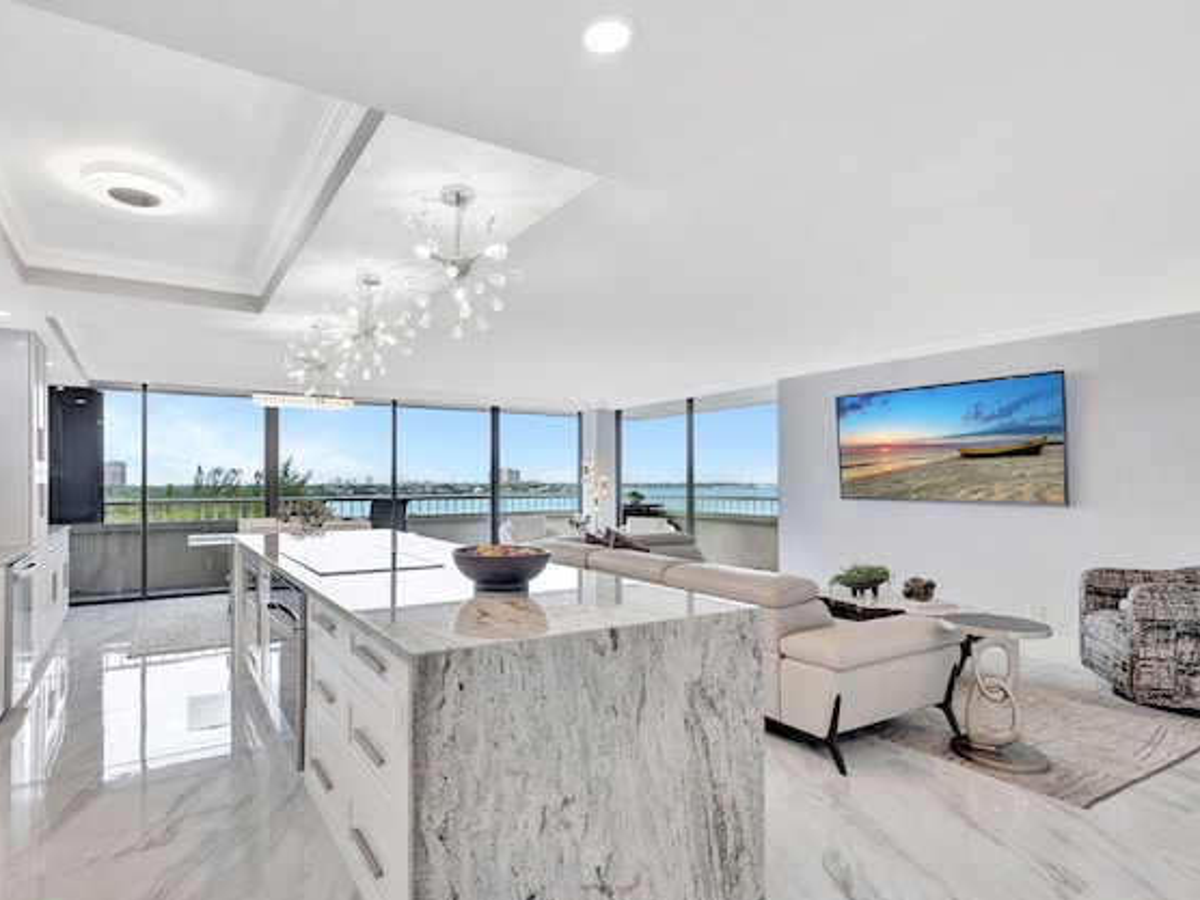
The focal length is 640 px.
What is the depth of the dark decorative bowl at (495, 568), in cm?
208.2
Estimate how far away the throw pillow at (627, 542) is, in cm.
534.0
